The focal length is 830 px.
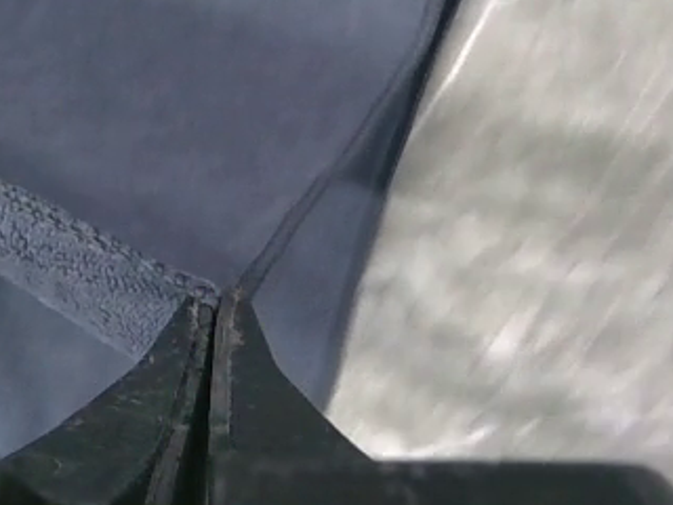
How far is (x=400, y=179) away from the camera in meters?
0.30

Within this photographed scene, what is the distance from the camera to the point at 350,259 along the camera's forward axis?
30.5cm

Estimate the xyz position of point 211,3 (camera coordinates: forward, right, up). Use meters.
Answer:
(0.310, -0.048, 0.096)

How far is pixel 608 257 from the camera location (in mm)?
295

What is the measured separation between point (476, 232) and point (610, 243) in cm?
4.5

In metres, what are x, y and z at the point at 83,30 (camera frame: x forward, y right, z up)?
(0.313, -0.100, 0.087)

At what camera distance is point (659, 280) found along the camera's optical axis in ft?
0.96

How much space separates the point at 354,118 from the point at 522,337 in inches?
3.83

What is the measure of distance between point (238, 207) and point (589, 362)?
0.13 m

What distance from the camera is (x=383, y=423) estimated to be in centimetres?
30.5

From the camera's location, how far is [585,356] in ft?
0.97

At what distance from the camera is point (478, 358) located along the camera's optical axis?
30.1cm

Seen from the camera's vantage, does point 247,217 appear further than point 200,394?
Yes

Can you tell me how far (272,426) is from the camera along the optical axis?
88 millimetres

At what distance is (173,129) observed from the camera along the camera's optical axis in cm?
30.1

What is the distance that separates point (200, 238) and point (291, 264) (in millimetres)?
36

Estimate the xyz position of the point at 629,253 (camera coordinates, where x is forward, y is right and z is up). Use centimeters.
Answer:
(29.4, 9.9, 0.0)

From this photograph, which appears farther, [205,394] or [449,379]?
[449,379]

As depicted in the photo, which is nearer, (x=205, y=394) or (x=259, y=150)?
(x=205, y=394)

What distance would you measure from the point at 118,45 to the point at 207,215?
8.0cm

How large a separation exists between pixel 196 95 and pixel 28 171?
69mm
